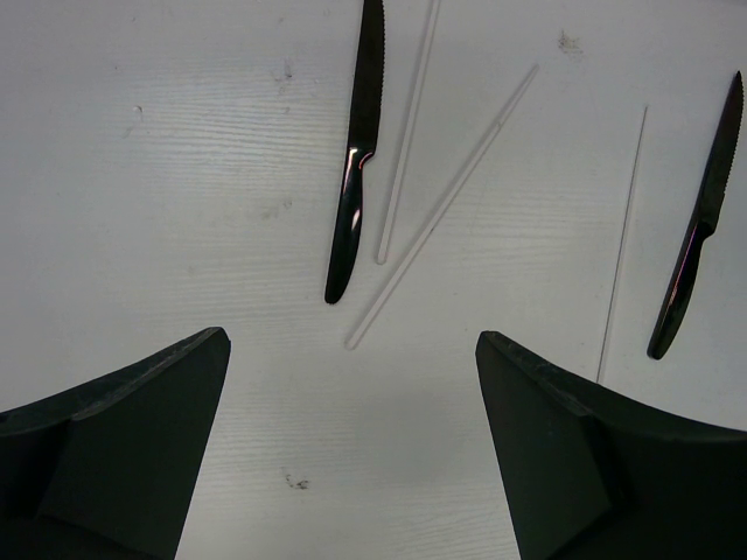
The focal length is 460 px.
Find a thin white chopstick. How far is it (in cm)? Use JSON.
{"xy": [496, 125], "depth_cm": 30.9}
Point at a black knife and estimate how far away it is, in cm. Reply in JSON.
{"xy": [704, 221], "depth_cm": 33.1}
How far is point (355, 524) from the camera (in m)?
0.32
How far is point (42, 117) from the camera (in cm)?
27.5
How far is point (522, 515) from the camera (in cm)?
10.9
